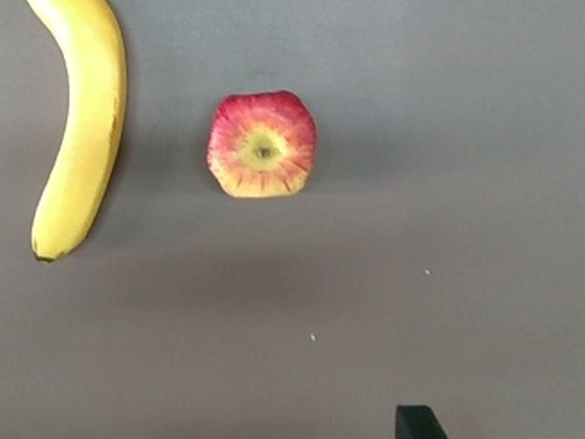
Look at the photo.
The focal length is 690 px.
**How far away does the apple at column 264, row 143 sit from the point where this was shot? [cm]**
Around 39.2 centimeters

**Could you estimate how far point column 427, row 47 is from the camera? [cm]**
Around 44.5 centimeters

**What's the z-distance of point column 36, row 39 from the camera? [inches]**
Around 16.7 inches

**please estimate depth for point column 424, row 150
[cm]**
Around 46.0 centimeters

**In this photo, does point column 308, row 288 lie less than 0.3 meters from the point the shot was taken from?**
Nope

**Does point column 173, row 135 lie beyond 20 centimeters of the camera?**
Yep

